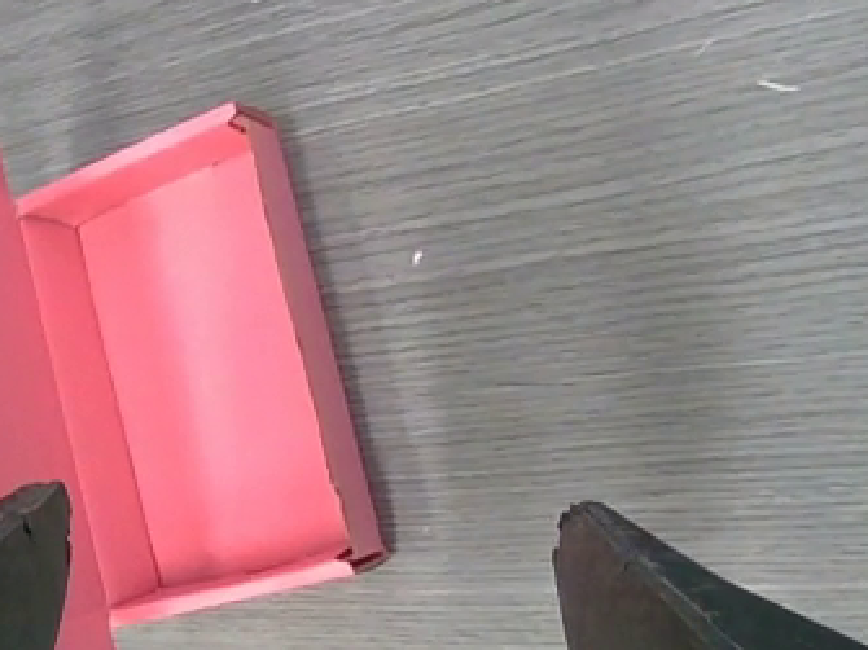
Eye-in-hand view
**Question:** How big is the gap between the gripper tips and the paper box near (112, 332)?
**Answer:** about 18.4cm

